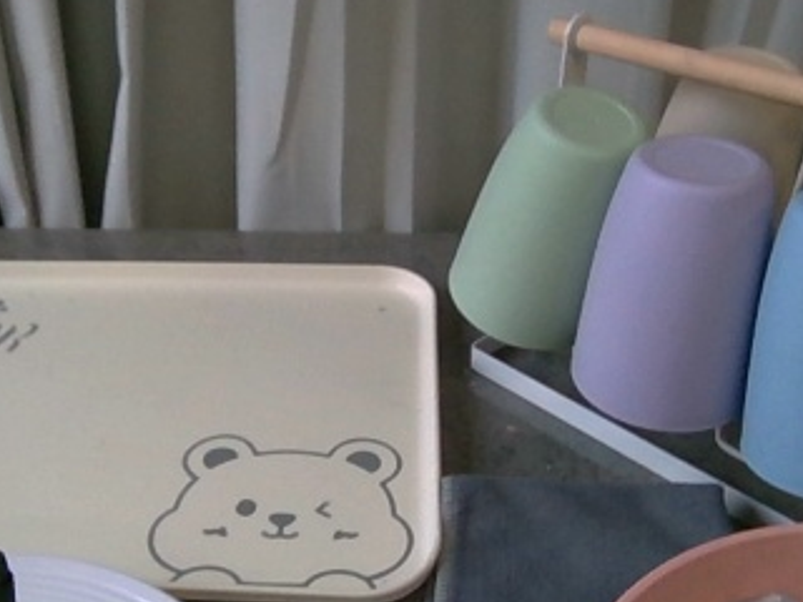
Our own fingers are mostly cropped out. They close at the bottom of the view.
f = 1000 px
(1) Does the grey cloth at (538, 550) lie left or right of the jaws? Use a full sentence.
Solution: Aligning the TCP with the grey cloth at (538, 550) requires a shift to the right.
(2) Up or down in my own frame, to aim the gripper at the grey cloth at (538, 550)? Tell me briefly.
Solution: Move down.
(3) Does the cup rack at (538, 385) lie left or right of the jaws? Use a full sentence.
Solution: Aligning the TCP with the cup rack at (538, 385) requires a shift to the right.
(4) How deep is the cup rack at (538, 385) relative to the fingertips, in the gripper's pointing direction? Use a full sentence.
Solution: The forward offset of the cup rack at (538, 385) from the gripper's fingertips along the gripper's pointing direction is 14.0 in.
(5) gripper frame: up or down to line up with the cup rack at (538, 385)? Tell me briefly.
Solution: Go down.
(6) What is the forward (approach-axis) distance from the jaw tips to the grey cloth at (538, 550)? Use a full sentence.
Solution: In the gripper's forward direction, the gap from the tips to the grey cloth at (538, 550) measures 9.4 in.
